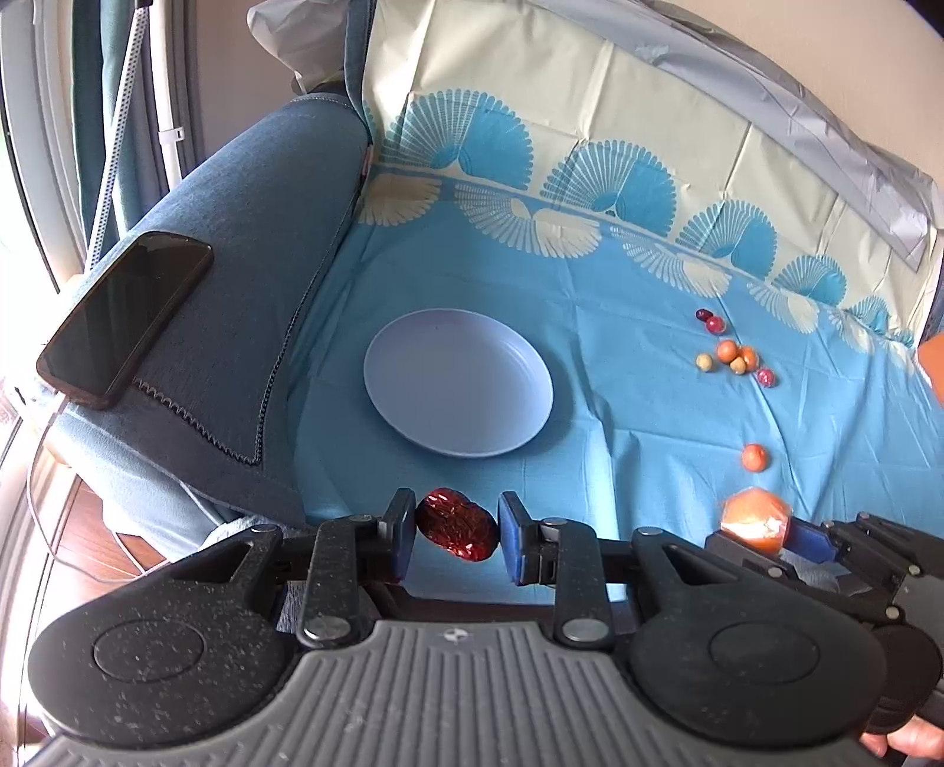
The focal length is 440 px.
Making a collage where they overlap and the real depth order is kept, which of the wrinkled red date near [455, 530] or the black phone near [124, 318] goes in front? the wrinkled red date
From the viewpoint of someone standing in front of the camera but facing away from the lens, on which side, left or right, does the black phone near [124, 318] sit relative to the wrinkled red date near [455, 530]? left
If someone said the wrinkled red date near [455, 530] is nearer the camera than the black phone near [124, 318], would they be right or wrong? right
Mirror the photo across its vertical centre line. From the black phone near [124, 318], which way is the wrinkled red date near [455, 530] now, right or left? left
